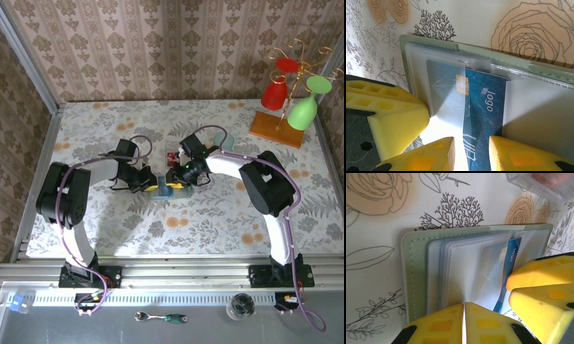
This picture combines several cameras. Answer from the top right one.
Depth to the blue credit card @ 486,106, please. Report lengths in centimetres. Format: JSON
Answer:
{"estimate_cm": 8.8}
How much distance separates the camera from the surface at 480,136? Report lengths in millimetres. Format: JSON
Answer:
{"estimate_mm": 101}
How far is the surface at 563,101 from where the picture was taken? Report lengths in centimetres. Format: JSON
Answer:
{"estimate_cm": 6.3}
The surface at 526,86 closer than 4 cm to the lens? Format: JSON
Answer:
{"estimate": false}
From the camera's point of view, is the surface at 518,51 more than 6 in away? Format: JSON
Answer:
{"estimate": false}
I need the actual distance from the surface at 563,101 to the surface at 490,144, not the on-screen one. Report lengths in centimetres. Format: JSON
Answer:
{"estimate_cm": 4.2}
